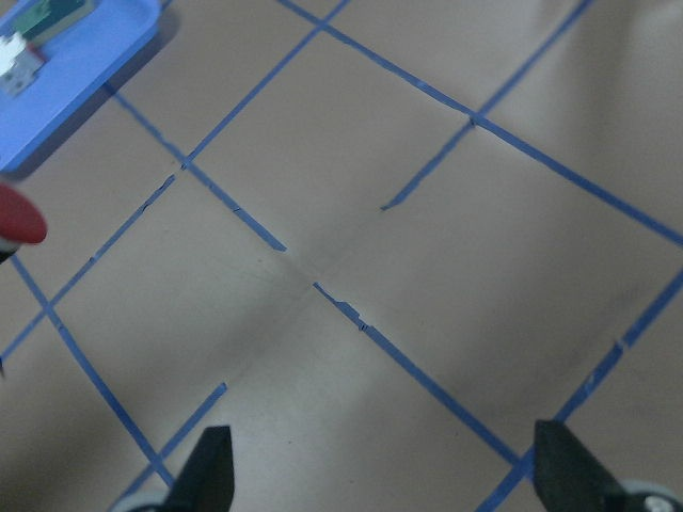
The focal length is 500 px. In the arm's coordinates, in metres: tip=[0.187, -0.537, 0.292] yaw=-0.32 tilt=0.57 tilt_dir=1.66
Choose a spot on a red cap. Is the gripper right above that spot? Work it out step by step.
Red cap: pixel (20, 218)
Going straight down, the gripper lands at: (448, 453)
Gap right in the picture ~ -0.174 m
Gap up in the picture ~ 0.106 m
Picture right, in the arm's axes = (cos(yaw), sin(yaw)) = (cos(-0.32), sin(-0.32)) = (0.949, -0.315)
Picture up, in the arm's axes = (-sin(yaw), cos(yaw)) = (0.315, 0.949)
Move = gap right * picture right + gap up * picture up = -0.174 * (0.949, -0.315) + 0.106 * (0.315, 0.949) = (-0.132, 0.155) m
Target = tip + move = (0.187, -0.537) + (-0.132, 0.155) = (0.055, -0.382) m
Distance to move = sqrt((-0.132)**2 + 0.155**2) = 0.204 m
Lined up (within 0.02 m)? 0.204 >= 0.02, so no
